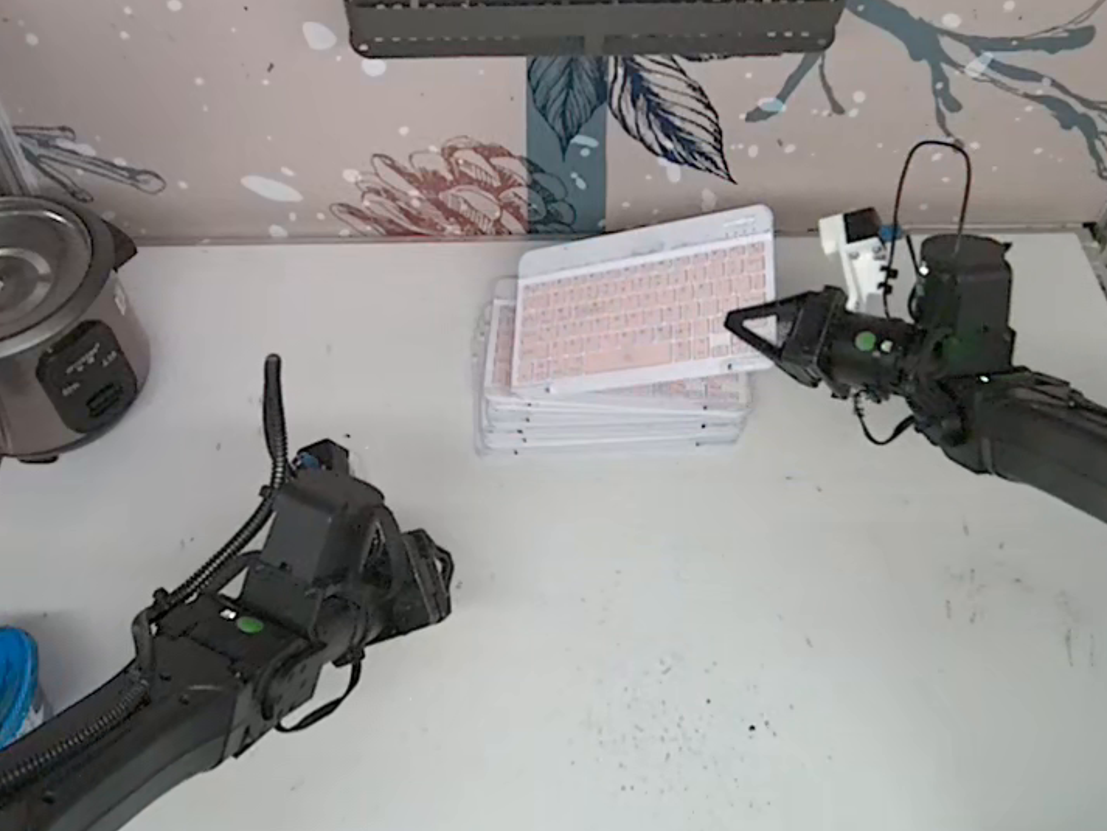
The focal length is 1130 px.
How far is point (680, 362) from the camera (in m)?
0.963
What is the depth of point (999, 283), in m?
0.772
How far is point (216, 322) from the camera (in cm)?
115.9
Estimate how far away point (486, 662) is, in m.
0.929
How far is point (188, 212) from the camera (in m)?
1.243
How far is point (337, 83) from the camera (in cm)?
113.9
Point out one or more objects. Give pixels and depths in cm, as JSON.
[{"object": "middle yellow keyboard", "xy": [620, 432], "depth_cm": 105.8}, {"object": "silver rice cooker", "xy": [13, 312], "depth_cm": 101.7}]
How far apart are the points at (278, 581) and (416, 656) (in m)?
0.279
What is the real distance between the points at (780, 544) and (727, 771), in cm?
21.2
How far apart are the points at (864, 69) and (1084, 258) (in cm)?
33.7
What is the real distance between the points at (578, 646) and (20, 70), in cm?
76.6
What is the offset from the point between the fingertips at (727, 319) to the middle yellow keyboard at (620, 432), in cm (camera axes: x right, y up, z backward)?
-8.0, -10.5, -11.3
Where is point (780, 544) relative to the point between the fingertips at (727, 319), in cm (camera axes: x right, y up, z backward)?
5.7, -19.9, -5.6
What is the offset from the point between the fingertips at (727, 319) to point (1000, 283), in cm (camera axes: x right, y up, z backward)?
15.5, 2.2, 17.3
